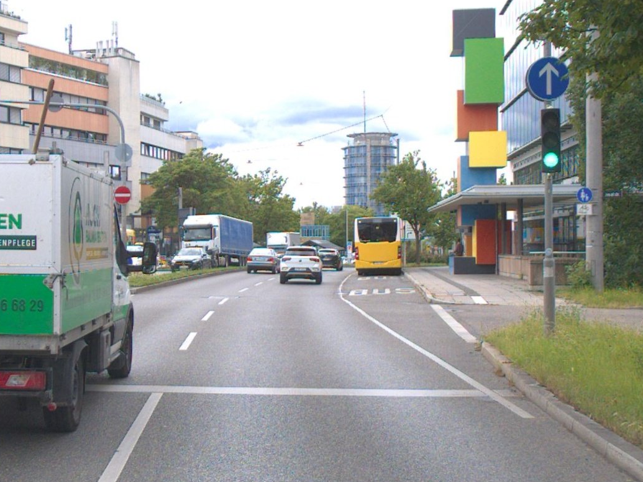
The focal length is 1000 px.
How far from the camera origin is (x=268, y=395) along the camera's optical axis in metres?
10.4

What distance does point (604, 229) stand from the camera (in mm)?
28000

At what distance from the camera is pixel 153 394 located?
10279 millimetres

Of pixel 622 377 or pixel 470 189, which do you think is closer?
pixel 622 377

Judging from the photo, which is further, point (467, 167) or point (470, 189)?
point (467, 167)

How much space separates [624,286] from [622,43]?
1932 centimetres

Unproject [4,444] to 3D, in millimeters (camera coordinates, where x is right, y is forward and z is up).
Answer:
(-2444, 7550, -1496)

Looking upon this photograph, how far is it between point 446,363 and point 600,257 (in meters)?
16.4

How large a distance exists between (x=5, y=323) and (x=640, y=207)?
2800 cm

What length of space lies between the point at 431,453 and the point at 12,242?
3.53 m

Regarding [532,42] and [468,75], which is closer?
[532,42]

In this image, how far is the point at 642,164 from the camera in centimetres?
3083

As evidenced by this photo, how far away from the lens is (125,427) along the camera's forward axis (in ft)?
27.6

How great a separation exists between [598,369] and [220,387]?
159 inches

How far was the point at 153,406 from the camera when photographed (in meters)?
9.44

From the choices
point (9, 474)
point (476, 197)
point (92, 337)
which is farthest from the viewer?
point (476, 197)

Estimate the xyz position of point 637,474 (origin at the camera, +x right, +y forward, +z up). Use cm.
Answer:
(217, 713, -153)

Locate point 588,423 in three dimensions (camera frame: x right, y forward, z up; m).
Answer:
(2.19, 8.51, -1.43)

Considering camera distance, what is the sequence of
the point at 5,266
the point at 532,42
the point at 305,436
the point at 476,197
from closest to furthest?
the point at 5,266, the point at 305,436, the point at 532,42, the point at 476,197

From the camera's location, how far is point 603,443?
8042 millimetres

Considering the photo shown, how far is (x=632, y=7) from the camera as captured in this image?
8.36m

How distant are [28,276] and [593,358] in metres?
7.43

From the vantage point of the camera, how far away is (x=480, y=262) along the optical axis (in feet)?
161
